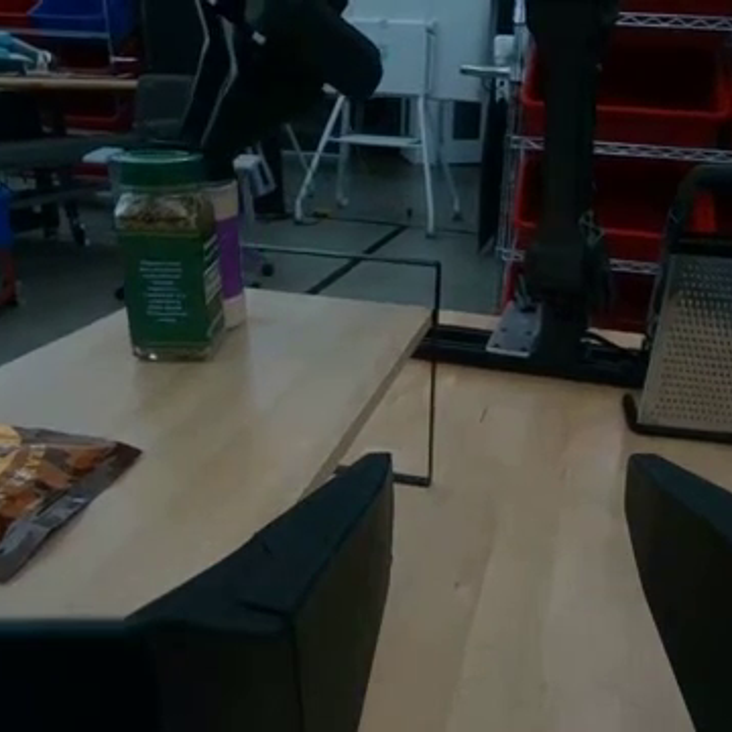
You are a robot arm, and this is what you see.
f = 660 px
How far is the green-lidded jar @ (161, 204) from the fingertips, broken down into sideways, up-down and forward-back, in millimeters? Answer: left by 165 / up by 21 / forward by 256
